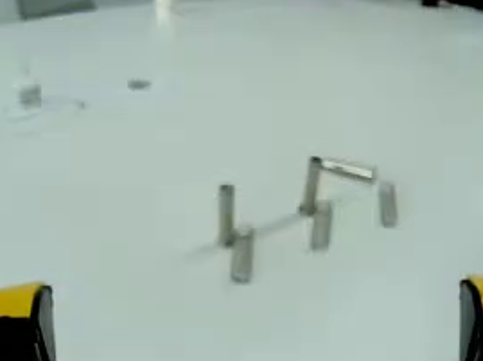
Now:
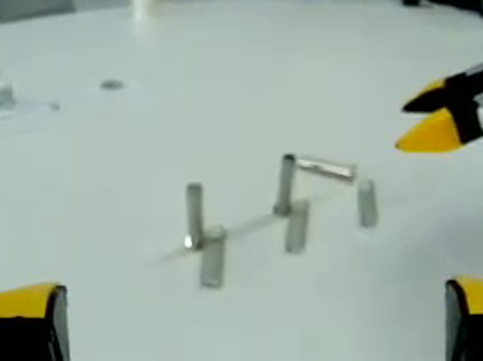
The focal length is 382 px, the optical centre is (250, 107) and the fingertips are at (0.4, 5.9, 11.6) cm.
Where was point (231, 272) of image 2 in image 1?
[258, 269]
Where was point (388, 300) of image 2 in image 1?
[406, 297]
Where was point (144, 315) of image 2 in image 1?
[173, 309]
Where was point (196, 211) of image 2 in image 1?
[227, 209]
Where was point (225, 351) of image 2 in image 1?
[251, 344]
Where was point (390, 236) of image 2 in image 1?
[409, 235]
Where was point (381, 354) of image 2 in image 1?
[398, 349]
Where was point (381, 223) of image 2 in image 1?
[400, 223]
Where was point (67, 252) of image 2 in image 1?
[94, 249]
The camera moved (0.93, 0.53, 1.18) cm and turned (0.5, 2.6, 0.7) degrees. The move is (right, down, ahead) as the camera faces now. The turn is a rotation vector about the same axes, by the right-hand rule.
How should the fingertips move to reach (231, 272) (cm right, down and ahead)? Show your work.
Match in image 1: (258, 269)
Lens distortion: too large to triangulate
Depth ≈ 26.5 cm
Right of the camera ≈ -1.4 cm
Down from the camera ≈ 12.3 cm
Offset = (right, down, depth) - fingertips = (-1.4, 12.3, 26.5) - (0.4, 5.9, 11.6) = (-1.8, 6.4, 14.9) cm
Would the fingertips close on that exact spot? no
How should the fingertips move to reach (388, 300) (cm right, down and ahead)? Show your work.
Match in image 1: (406, 297)
Lens distortion: too large to triangulate
Depth ≈ 24.0 cm
Right of the camera ≈ 10.1 cm
Down from the camera ≈ 14.1 cm
Offset = (right, down, depth) - fingertips = (10.1, 14.1, 24.0) - (0.4, 5.9, 11.6) = (9.7, 8.2, 12.4) cm
Would the fingertips close on that exact spot? no
